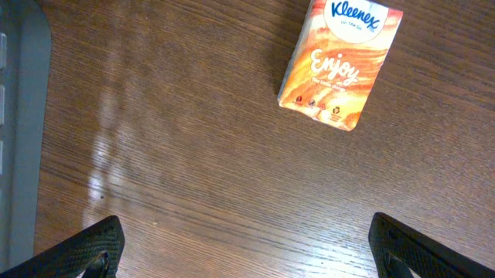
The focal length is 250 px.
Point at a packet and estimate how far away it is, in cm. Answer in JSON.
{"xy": [349, 27], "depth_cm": 14.2}
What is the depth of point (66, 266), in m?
0.067
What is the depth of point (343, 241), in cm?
20.9
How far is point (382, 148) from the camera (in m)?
0.189
